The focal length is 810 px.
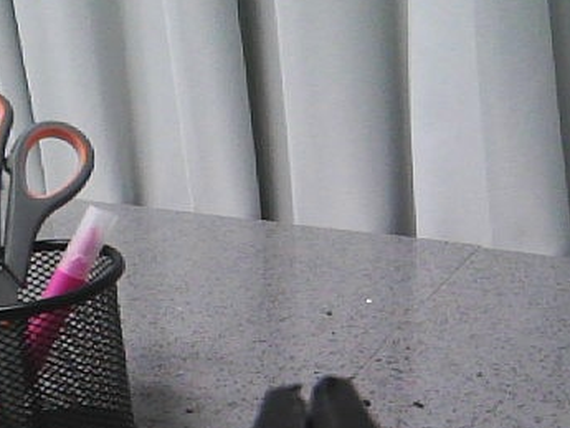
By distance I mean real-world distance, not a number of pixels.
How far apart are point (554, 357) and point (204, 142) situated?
406 mm

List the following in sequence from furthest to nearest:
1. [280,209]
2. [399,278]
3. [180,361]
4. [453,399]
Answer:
1. [280,209]
2. [399,278]
3. [180,361]
4. [453,399]

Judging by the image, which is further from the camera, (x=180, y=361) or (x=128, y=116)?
(x=128, y=116)

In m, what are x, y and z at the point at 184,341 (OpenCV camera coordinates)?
(-0.064, 0.081, 0.517)

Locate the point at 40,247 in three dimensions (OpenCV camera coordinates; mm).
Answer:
(-123, 17, 413)

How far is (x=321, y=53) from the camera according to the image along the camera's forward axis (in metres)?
0.69

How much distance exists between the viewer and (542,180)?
0.63 m

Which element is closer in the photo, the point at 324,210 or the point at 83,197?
the point at 324,210

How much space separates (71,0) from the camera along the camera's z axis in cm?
79.5

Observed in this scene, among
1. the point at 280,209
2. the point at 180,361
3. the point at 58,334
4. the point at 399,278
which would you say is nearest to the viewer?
the point at 58,334

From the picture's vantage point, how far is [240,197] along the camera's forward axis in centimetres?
76.8

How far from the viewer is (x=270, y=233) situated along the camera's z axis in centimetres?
71.6

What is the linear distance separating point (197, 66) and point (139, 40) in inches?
4.26

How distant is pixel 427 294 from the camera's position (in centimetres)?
56.6

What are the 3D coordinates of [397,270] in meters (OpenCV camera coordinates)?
(0.086, 0.043, 0.615)

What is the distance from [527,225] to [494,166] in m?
0.06

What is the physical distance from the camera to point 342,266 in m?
0.63

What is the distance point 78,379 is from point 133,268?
290 mm

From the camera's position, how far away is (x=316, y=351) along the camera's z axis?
0.49 meters

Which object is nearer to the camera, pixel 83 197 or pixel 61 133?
pixel 61 133

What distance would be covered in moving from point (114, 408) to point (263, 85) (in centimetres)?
42.7

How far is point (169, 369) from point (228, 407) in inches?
2.43

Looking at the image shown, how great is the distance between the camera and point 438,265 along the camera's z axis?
2.038 ft
